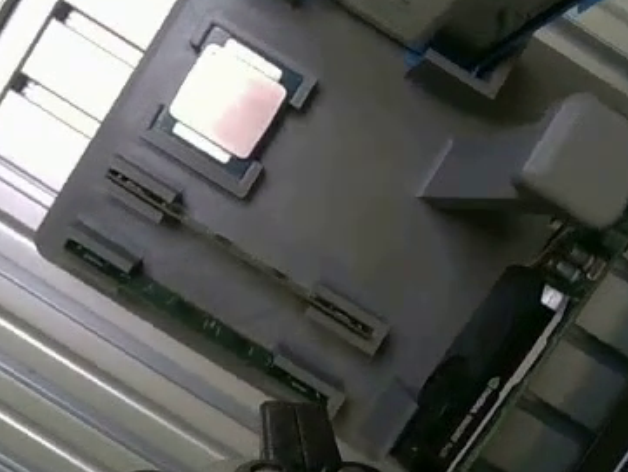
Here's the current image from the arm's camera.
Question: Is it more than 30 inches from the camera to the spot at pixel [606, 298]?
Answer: No

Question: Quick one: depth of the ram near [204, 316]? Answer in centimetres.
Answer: 31.2 centimetres

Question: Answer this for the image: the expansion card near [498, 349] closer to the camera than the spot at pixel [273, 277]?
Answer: Yes

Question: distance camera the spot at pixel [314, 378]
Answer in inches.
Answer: 12.0 inches

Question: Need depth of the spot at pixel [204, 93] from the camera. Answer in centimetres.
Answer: 30.0 centimetres

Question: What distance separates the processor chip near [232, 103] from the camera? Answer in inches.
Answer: 11.9 inches

